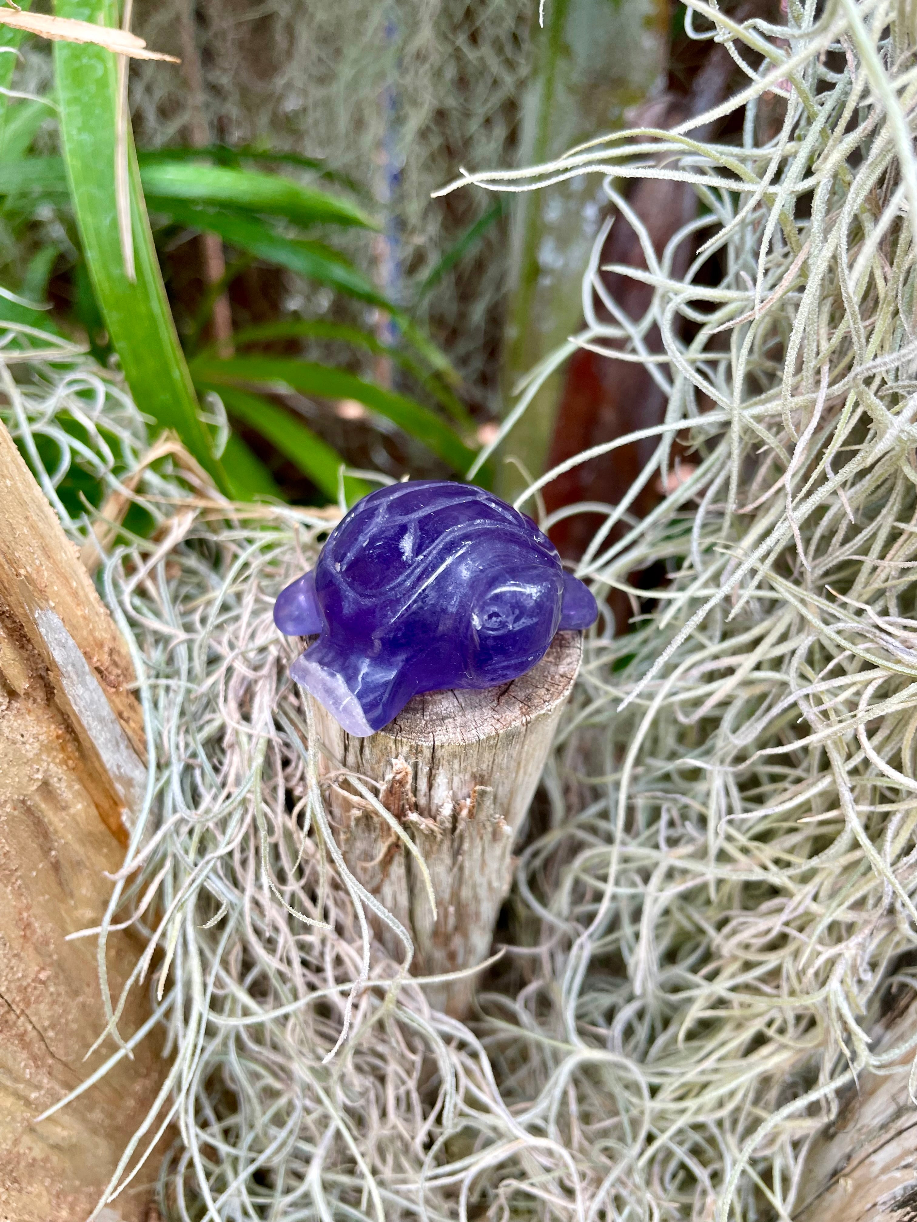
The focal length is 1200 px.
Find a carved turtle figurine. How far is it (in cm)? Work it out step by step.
Location: (426, 600)
Endpoints: (289, 634), (558, 556)
Size in pixels = sqrt((558 - 289)^2 + (634 - 556)^2) = 280 px
Real size ≈ 4.2 cm
Depth = focal length * real size / size in pixels = 1200 * 4.2 / 280 = 18.0 cm
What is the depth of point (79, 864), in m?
0.200
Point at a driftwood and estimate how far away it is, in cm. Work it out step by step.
Location: (448, 812)
Endpoints: (400, 958), (558, 636)
Size in pixels = sqrt((558 - 400)^2 + (958 - 636)^2) = 359 px
Real size ≈ 5.8 cm
Depth = focal length * real size / size in pixels = 1200 * 5.8 / 359 = 19.4 cm
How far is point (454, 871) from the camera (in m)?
0.207
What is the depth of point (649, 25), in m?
0.280
